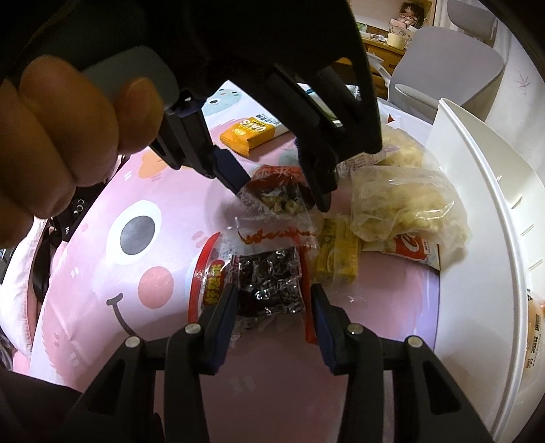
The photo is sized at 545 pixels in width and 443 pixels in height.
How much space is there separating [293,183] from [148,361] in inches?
4.83

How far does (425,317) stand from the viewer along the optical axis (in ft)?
0.38

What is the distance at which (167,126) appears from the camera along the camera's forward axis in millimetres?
104

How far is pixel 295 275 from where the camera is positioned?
0.11 metres

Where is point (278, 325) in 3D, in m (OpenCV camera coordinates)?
(0.003, 0.058, 0.123)

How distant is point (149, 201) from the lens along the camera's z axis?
179 millimetres

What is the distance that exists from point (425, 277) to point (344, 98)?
14.4 cm

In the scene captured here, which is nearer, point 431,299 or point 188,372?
point 188,372

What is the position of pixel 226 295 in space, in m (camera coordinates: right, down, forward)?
(-0.024, 0.031, 0.099)

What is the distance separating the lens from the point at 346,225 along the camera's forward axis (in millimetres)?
135

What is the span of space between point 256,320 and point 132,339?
7.3 cm

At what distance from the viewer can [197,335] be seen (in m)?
0.07

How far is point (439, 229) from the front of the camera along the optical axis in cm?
9.8

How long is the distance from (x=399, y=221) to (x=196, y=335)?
126 mm

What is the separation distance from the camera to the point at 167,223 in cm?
16.4

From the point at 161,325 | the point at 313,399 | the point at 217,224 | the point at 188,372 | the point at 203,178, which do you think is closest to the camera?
the point at 188,372

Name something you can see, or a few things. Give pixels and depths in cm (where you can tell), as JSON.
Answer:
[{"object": "white plastic bin wall", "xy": [477, 204]}, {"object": "yellow wrapped bar", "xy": [337, 259], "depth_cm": 12.5}]

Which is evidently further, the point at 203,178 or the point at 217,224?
the point at 203,178
